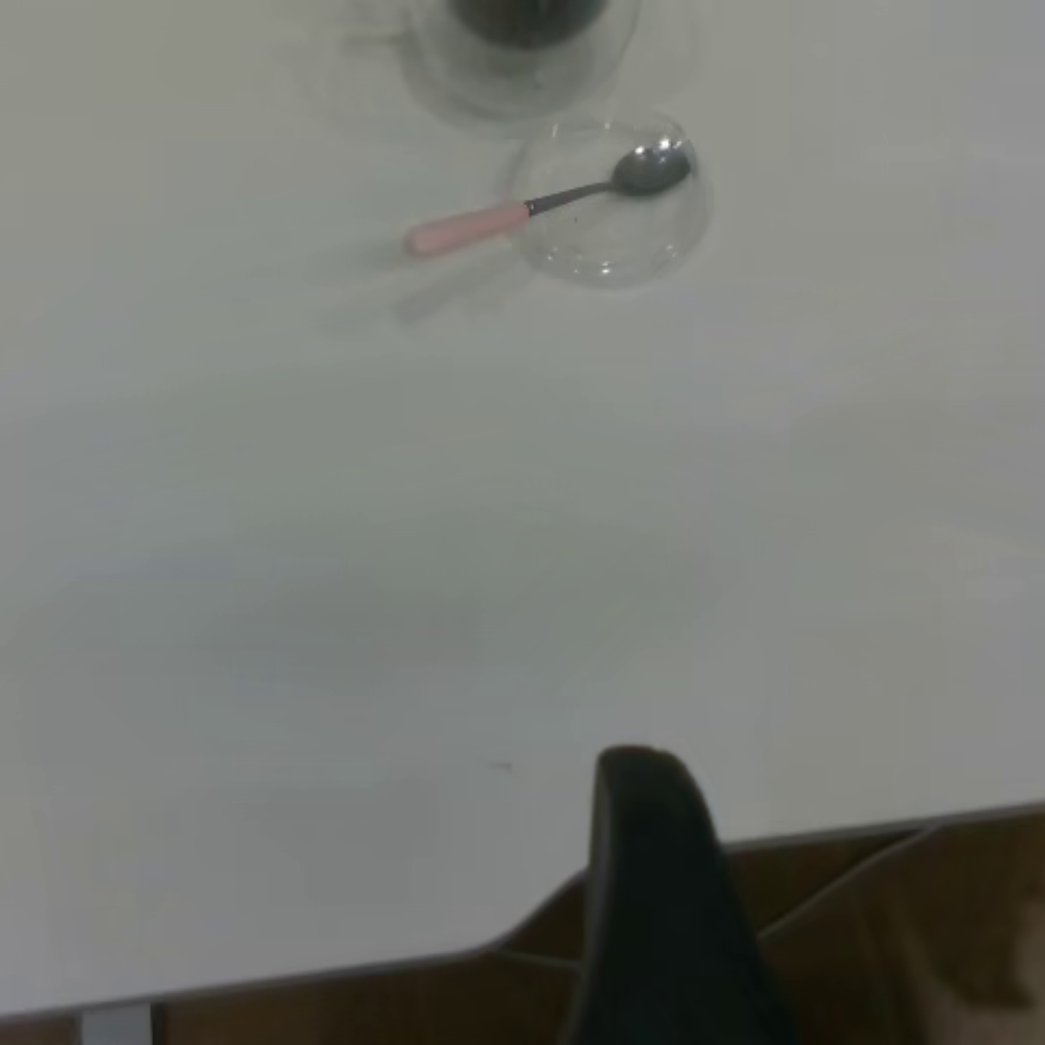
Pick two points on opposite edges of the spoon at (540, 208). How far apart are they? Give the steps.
True size ≈ 13.0 cm
Edge pixels: (415, 254), (688, 156)
Size in pixels = √((688 − 415)² + (254 − 156)²) = 290 px
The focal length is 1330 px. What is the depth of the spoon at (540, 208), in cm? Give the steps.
Distance = focal length × true size ÷ size in pixels = 1330 × 13.0 ÷ 290 = 59.6 cm
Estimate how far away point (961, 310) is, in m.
0.55
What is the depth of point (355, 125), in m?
0.61
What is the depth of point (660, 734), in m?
0.48
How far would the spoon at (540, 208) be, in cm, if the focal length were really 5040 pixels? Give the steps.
Distance = focal length × true size ÷ size in pixels = 5040 × 13.0 ÷ 290 = 225.9 cm
